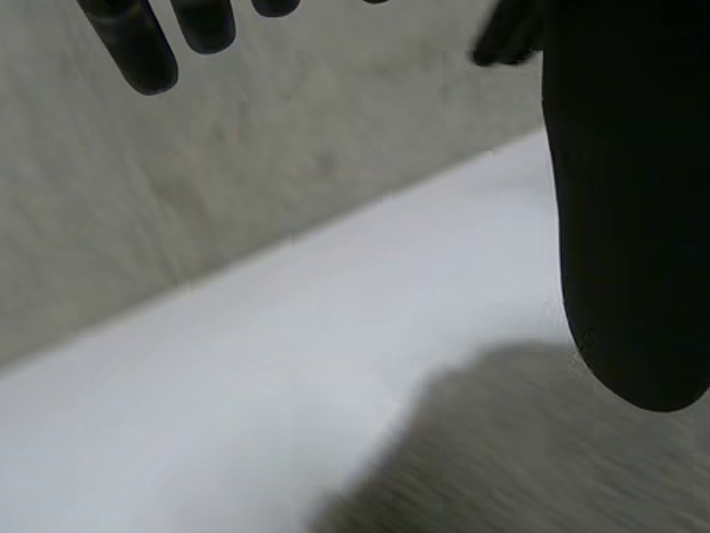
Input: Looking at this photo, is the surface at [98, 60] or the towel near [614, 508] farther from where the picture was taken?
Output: I'd go with the surface at [98, 60].
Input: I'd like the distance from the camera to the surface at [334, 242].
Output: It's about 69.3 cm away.
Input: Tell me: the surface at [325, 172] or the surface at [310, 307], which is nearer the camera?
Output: The surface at [310, 307], by the look of it.
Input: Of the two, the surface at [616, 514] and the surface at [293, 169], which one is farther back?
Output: The surface at [293, 169] is further away.
